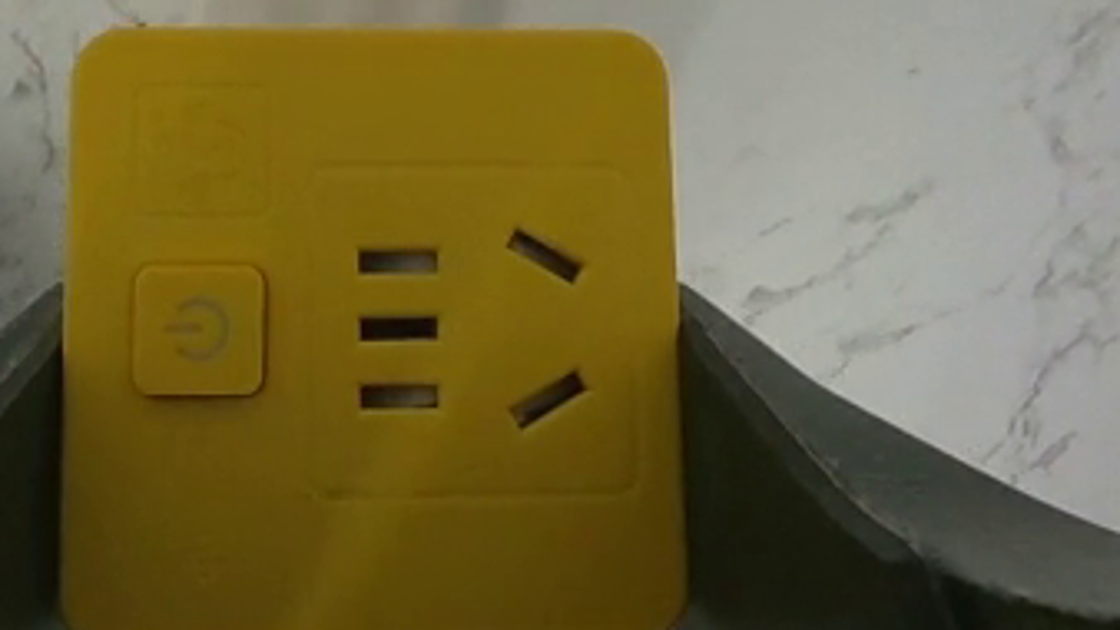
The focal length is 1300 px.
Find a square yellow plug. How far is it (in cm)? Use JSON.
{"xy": [372, 260], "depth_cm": 12.4}
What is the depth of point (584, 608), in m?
0.121
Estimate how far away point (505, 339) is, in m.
0.123
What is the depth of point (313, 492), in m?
0.120
